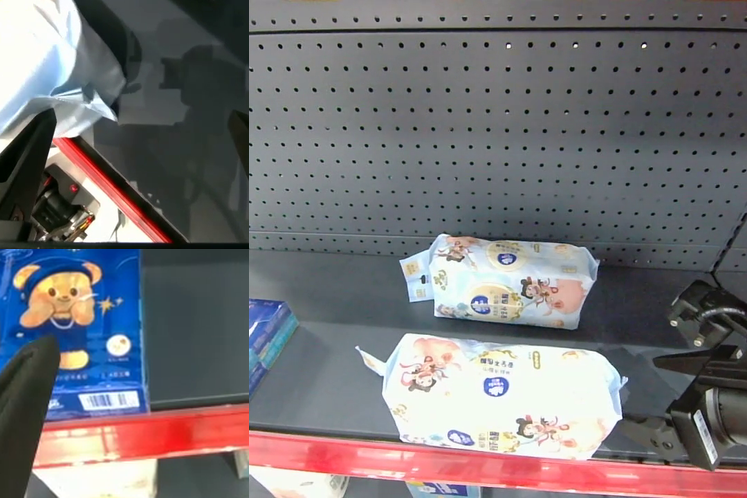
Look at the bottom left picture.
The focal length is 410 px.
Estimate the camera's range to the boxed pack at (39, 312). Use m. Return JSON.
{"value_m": 0.311}
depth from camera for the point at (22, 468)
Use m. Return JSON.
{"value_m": 0.104}
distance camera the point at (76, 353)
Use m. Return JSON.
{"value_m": 0.291}
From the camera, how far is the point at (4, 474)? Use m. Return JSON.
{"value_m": 0.094}
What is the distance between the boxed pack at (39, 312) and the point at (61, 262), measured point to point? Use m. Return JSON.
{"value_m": 0.051}
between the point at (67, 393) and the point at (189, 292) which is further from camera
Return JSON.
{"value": "point at (189, 292)"}
